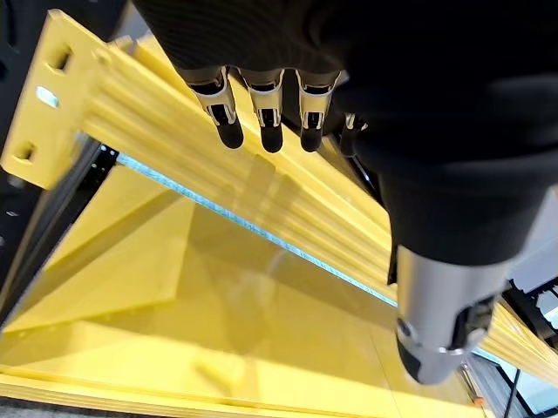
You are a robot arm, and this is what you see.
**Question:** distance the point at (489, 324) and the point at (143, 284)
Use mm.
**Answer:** 437

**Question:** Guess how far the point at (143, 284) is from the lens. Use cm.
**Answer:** 41.1

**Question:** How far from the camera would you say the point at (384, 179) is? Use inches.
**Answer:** 2.5

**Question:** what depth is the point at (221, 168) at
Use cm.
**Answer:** 16.7

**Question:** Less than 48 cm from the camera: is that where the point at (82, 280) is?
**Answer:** Yes

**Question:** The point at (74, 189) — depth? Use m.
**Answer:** 0.217

